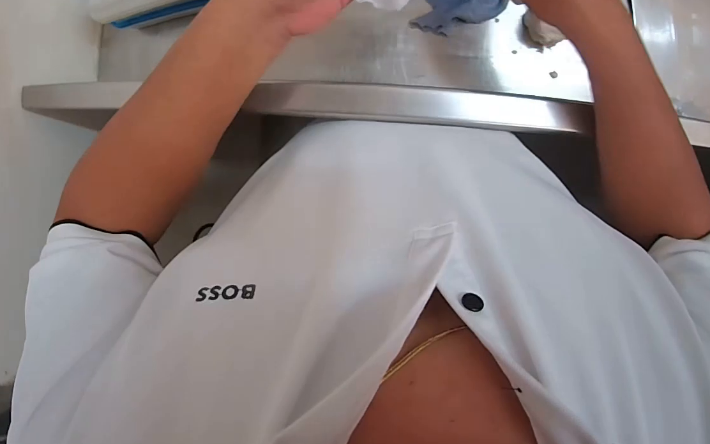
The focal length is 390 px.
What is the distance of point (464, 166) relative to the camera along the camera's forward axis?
0.257m

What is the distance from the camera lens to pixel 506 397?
15.3 centimetres

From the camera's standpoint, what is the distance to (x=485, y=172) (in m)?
0.254

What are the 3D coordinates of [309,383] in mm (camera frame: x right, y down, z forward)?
(-16, 66, 149)

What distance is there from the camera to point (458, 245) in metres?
0.200

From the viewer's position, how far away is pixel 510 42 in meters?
0.421

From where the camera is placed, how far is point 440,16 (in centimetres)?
41.1

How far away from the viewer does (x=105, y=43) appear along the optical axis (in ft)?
1.512

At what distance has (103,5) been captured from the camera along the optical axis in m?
0.357

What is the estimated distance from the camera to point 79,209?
0.246 meters
